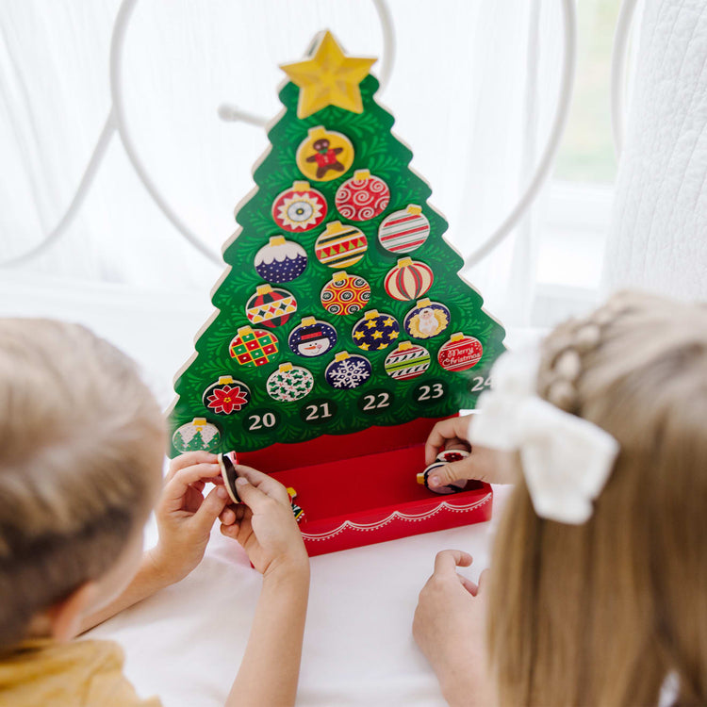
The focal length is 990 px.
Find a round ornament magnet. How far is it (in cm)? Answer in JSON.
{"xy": [324, 155], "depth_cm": 71.5}
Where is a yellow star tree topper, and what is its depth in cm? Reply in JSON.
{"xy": [328, 77], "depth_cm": 68.5}
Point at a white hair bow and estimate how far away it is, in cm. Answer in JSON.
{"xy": [543, 441], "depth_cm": 54.4}
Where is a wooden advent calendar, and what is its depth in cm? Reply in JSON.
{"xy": [339, 321], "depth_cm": 80.4}
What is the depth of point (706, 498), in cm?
54.4
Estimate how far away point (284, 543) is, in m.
0.789
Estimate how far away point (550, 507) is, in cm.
54.6
